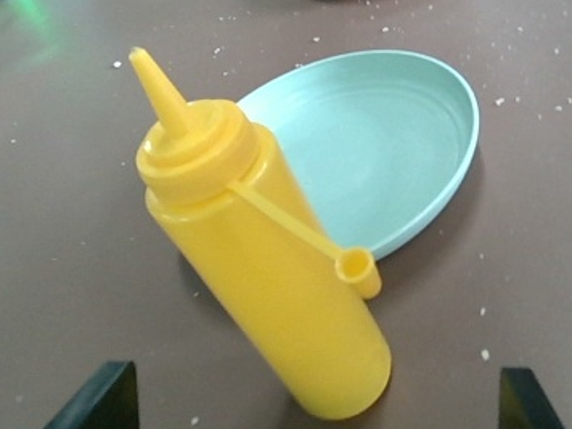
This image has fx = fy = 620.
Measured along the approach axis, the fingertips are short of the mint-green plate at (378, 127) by 25.6 centimeters.
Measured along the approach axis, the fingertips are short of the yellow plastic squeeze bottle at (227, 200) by 3.0 centimeters.
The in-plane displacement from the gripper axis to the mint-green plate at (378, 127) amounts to 2.2 centimeters right and 4.8 centimeters up.
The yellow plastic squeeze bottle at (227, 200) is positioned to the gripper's left.
